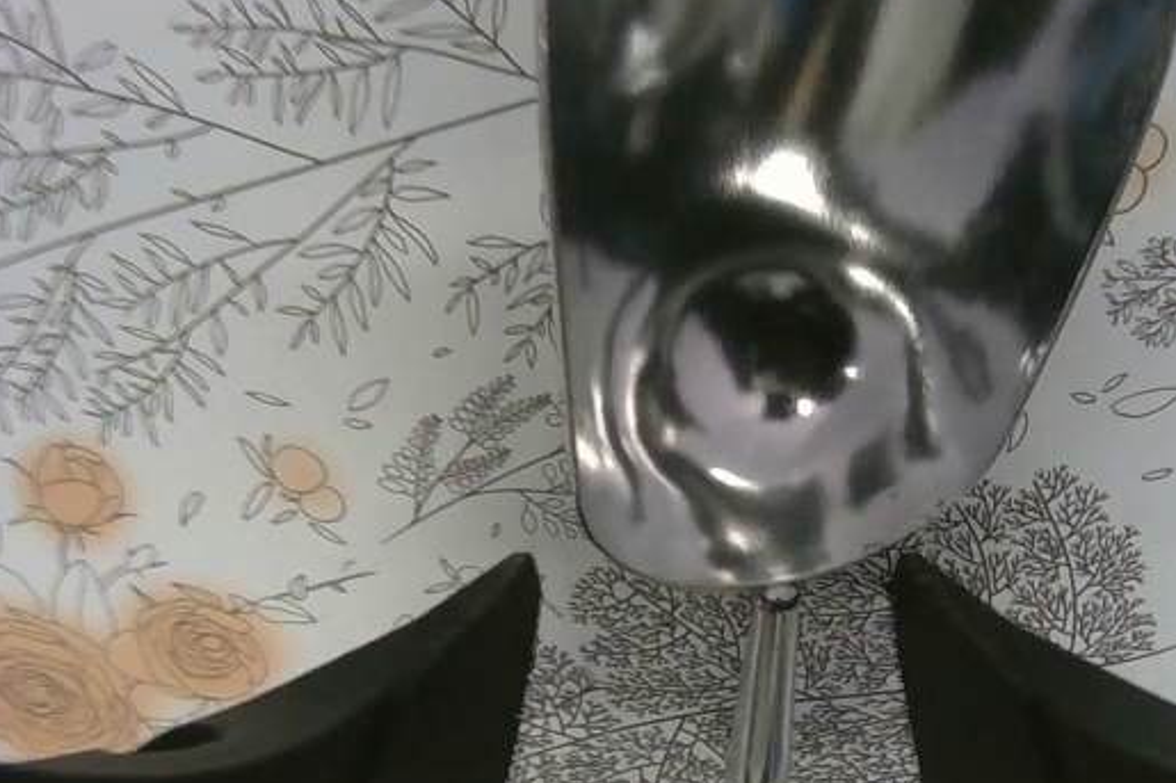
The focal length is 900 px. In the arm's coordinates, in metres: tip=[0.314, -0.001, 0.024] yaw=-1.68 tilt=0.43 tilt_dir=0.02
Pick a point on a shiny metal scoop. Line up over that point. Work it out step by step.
Shiny metal scoop: pixel (846, 124)
Spot straight below the gripper: (719, 533)
Error right in the picture ~ 0.017 m
Error up in the picture ~ 0.071 m
Picture right, in the arm's axes = (cos(yaw), sin(yaw)) = (cos(-1.68), sin(-1.68)) = (-0.109, -0.994)
Picture up, in the arm's axes = (-sin(yaw), cos(yaw)) = (0.994, -0.109)
Move = error right * picture right + error up * picture up = 0.017 * (-0.109, -0.994) + 0.071 * (0.994, -0.109) = (0.069, -0.025) m
Target = tip + move = (0.314, -0.001) + (0.069, -0.025) = (0.383, -0.026) m
Distance to move = sqrt(0.069**2 + (-0.025)**2) = 0.073 m
Already lined up (within 0.02 m)? 0.073 >= 0.02, so no
